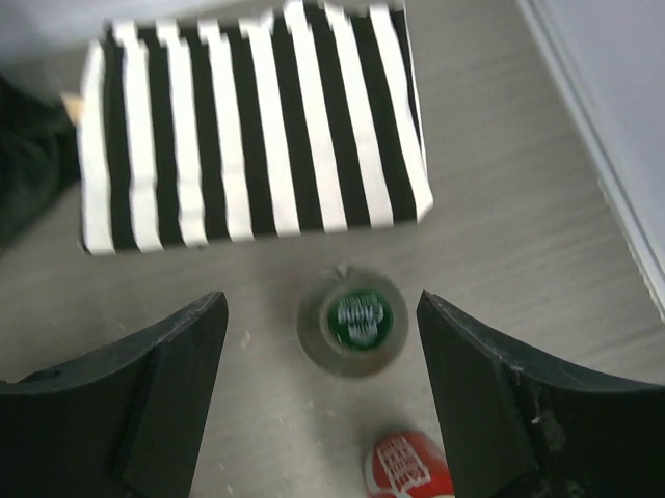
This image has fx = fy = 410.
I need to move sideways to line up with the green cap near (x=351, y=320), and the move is 1.2 cm to the right.
